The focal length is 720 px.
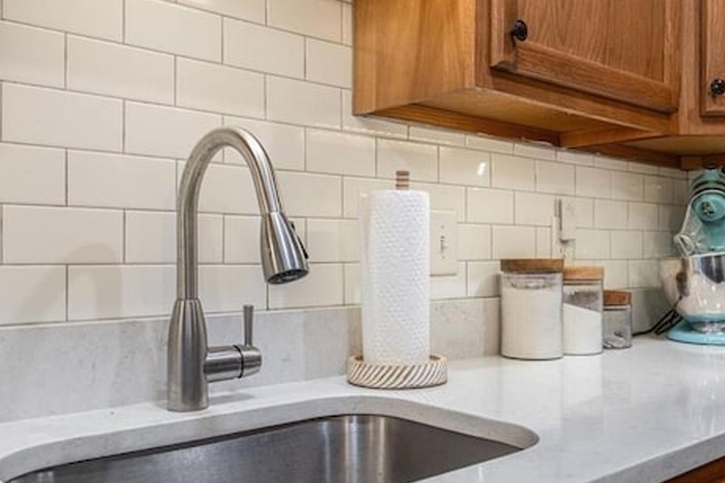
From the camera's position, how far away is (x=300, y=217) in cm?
121

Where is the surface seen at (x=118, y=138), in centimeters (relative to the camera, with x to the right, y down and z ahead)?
(-34, -14, 103)

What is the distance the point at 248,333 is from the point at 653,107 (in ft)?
3.08

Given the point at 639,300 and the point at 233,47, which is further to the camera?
the point at 639,300

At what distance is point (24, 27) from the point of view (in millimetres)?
964

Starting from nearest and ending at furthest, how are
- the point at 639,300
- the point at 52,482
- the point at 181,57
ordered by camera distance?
the point at 52,482
the point at 181,57
the point at 639,300

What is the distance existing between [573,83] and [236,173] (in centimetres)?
59

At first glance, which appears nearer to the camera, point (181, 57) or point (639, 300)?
point (181, 57)

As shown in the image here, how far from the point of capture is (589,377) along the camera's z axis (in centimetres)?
122

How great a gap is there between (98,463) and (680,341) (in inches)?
53.6

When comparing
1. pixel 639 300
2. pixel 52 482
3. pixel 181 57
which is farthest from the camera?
pixel 639 300

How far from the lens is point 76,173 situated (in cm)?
99

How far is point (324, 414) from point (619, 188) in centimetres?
112

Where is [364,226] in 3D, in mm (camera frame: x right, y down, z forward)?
(5, -24, 1171)

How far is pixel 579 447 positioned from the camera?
0.77 m

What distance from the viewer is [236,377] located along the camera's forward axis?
3.34 feet

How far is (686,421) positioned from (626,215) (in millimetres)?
1038

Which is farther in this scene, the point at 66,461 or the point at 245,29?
the point at 245,29

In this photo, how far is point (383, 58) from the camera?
125cm

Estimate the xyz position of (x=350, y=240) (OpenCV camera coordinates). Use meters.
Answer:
(-0.02, 0.00, 1.27)

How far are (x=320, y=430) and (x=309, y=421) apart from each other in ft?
0.08

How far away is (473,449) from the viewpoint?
3.09 ft

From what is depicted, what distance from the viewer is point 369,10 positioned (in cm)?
128
